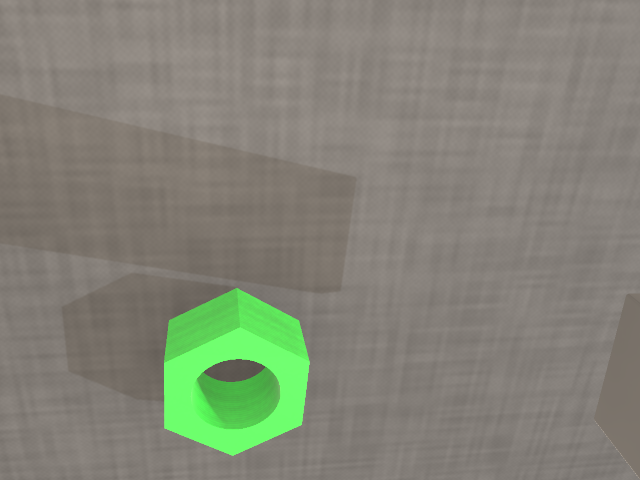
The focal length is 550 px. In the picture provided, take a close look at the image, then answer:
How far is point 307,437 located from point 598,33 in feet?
0.323

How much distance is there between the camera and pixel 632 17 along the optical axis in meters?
0.097

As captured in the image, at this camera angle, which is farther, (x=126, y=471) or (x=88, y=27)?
(x=126, y=471)

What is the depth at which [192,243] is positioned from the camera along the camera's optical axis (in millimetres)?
100

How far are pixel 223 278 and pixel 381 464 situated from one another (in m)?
0.064

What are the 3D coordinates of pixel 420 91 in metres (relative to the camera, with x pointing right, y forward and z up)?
(0.017, 0.096, 0.025)

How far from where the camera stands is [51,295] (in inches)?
3.91

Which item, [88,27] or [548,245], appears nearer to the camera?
[88,27]

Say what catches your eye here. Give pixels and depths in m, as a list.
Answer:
- nut (240, 402): 0.110 m

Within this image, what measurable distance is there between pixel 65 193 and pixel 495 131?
0.076 metres

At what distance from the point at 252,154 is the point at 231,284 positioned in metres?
0.026

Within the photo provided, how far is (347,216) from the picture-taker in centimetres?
10.3

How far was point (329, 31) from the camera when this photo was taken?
0.089 m

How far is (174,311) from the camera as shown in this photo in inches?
4.15

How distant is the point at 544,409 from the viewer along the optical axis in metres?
0.134

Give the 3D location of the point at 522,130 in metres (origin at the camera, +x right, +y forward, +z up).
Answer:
(0.036, 0.102, 0.020)

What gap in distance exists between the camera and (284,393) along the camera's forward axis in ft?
0.332

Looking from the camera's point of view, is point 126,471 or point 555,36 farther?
point 126,471
